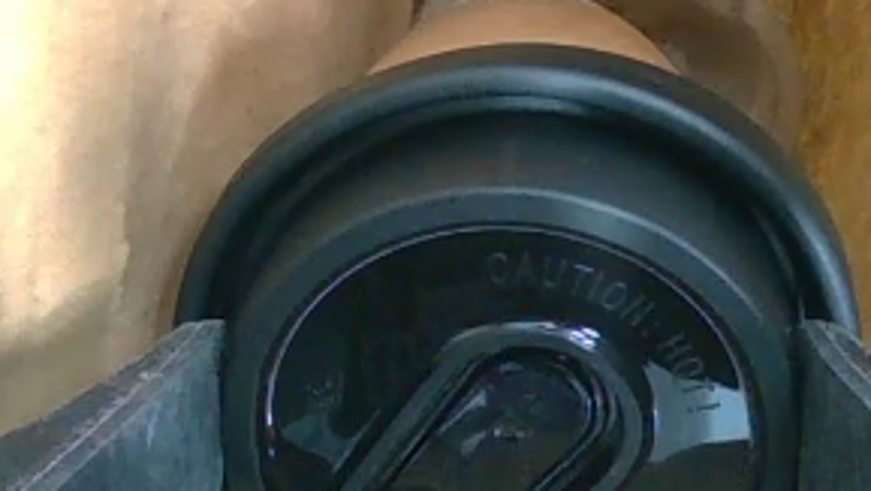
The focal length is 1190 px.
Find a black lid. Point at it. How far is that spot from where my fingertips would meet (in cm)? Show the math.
Where the fingertips would meet: at (511, 349), depth ≈ 14.9 cm
Black lid: at (510, 281), depth ≈ 13.5 cm
Forward = object depth − fingertip depth = 13.5 − 14.9 = -1.4 cm
Right of the fingertips ≈ 0.0 cm
Down from the fingertips ≈ -0.9 cm
Straight-line distance = √(forward² + right² + down²) = √((-1.4)² + 0.0² + (-0.9)²) = 1.7 cm
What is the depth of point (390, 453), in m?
0.14
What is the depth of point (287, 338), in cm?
13.6
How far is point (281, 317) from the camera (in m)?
0.13
